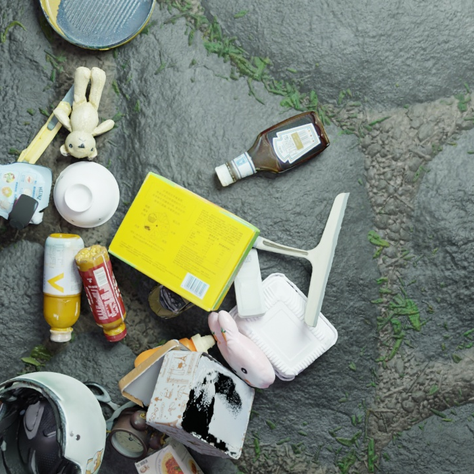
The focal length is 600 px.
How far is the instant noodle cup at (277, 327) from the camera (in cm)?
107.2
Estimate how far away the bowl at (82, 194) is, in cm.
104.6
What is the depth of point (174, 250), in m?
0.985
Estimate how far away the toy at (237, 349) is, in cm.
105.4
